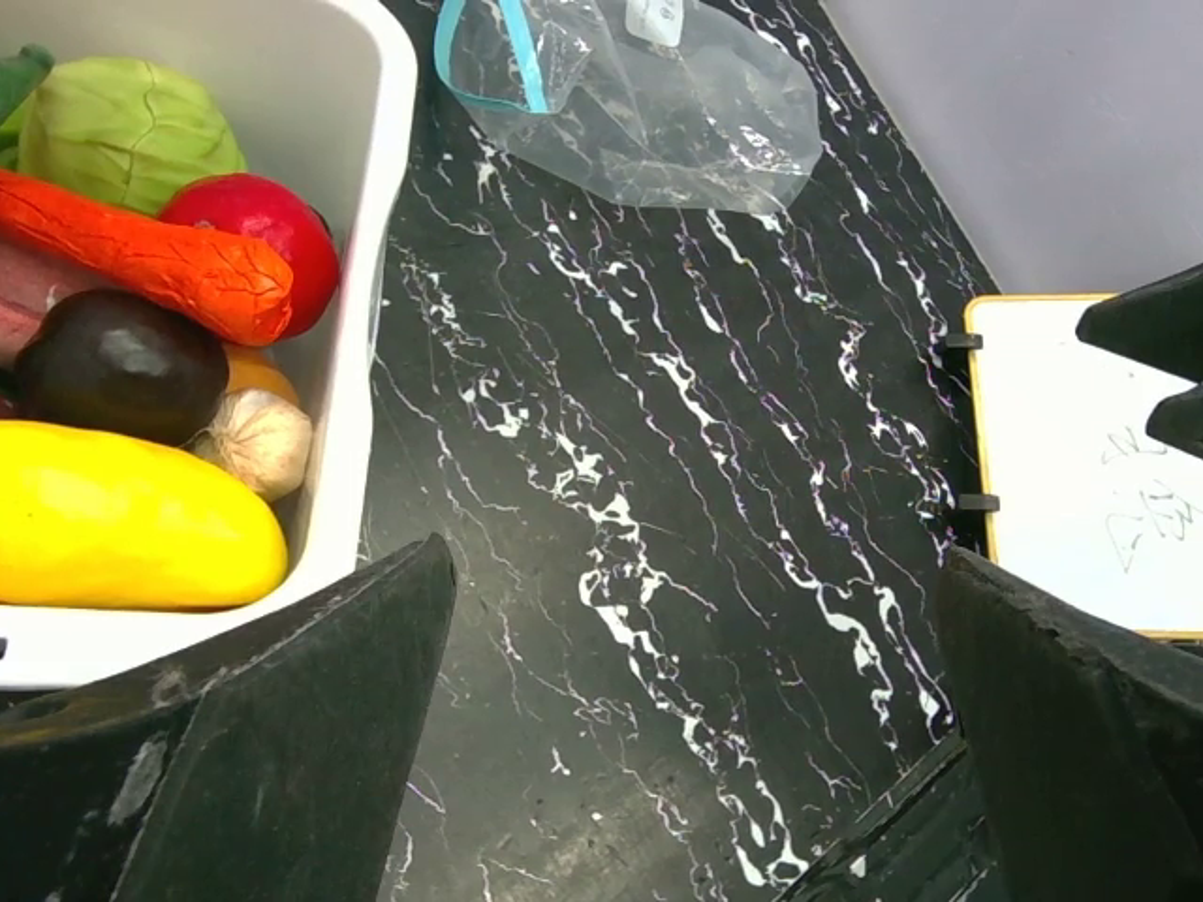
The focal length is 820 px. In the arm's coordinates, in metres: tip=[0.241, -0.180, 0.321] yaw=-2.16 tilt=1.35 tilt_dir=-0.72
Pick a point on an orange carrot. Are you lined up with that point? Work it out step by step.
Orange carrot: pixel (213, 273)
Spot straight below the gripper: (380, 734)
Offset right in the image ≈ -0.107 m
Offset up in the image ≈ 0.138 m
Image right, in the arm's axes = (cos(yaw), sin(yaw)) = (cos(-2.16), sin(-2.16)) = (-0.556, -0.831)
Image up, in the arm's axes = (-sin(yaw), cos(yaw)) = (0.831, -0.556)
Move = offset right * image right + offset up * image up = -0.107 * (-0.556, -0.831) + 0.138 * (0.831, -0.556) = (0.174, 0.012) m
Goal = tip + move = (0.241, -0.180) + (0.174, 0.012) = (0.415, -0.168) m
Length of the move = sqrt(0.174^2 + 0.012^2) = 0.174 m
Lined up (within 0.02 m)? 0.174 >= 0.02, so no
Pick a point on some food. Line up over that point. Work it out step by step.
Food: pixel (124, 130)
Spot straight below the gripper: (380, 734)
Offset right in the image ≈ -0.159 m
Offset up in the image ≈ 0.224 m
Image right, in the arm's axes = (cos(yaw), sin(yaw)) = (cos(-2.16), sin(-2.16)) = (-0.556, -0.831)
Image up, in the arm's axes = (-sin(yaw), cos(yaw)) = (0.831, -0.556)
Move = offset right * image right + offset up * image up = -0.159 * (-0.556, -0.831) + 0.224 * (0.831, -0.556) = (0.275, 0.008) m
Goal = tip + move = (0.241, -0.180) + (0.275, 0.008) = (0.516, -0.172) m
Length of the move = sqrt(0.275^2 + 0.008^2) = 0.275 m
Lined up before moving (within 0.02 m)? 0.275 >= 0.02, so no
